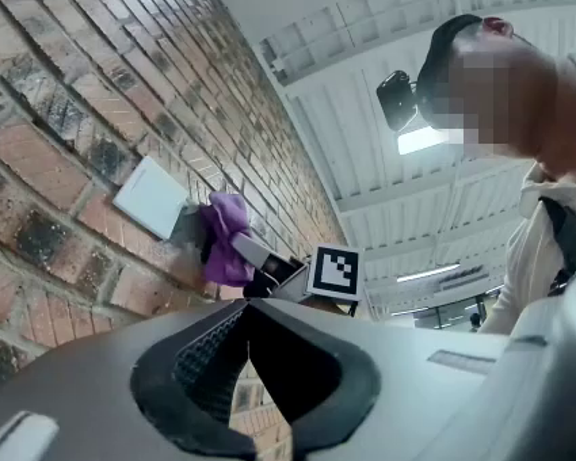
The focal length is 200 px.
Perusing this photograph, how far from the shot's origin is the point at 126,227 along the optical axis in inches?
7.98

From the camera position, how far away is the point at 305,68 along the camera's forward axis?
1.20 m

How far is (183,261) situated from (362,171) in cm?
202.4

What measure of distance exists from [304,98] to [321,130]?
0.33 metres

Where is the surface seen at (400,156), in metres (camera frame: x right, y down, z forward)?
(1.102, -0.655, 1.832)

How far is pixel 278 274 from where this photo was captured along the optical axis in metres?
0.28

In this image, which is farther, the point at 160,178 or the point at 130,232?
the point at 160,178

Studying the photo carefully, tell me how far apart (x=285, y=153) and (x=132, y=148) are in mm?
714

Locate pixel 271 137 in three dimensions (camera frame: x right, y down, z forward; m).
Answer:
(-0.054, -0.359, 0.740)

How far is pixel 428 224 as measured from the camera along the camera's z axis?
2.48 metres

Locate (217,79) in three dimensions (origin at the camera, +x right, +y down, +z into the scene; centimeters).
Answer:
(-18.1, -41.8, 44.4)

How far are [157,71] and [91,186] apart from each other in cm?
26.8

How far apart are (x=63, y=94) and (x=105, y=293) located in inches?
9.74

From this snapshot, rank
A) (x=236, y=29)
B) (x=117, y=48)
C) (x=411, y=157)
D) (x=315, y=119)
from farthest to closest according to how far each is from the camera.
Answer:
(x=411, y=157) > (x=315, y=119) > (x=236, y=29) > (x=117, y=48)

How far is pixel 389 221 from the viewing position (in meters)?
2.42

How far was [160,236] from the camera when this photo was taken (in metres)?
0.24

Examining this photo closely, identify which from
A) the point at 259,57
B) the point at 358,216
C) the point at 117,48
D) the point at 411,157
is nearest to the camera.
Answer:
the point at 117,48

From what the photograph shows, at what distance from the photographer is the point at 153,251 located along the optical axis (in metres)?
0.24

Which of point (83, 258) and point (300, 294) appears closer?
point (83, 258)

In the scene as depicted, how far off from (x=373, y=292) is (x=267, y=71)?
3313 mm

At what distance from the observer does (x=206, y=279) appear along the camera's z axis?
304 millimetres

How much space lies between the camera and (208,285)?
32.5 cm

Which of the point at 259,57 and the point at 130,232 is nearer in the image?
the point at 130,232
